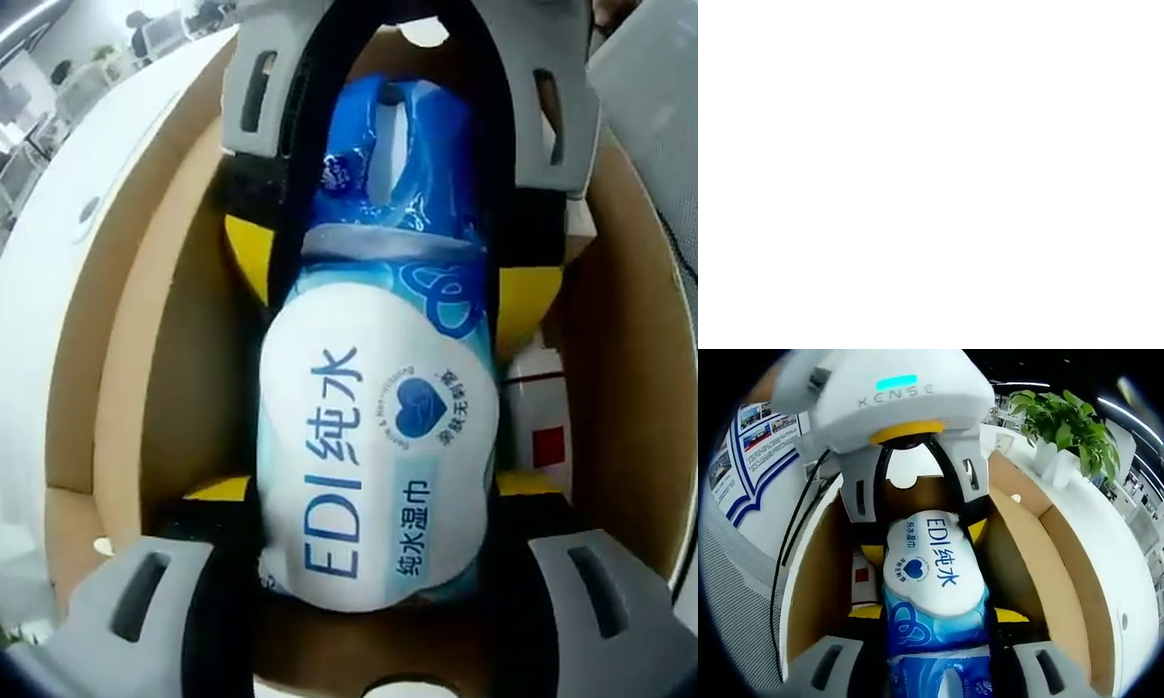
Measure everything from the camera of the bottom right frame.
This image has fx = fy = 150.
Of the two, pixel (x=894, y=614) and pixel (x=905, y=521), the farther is pixel (x=905, y=521).
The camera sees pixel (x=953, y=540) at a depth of 130 mm.
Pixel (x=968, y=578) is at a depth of 106 mm.
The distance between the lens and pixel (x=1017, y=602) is 86 mm.
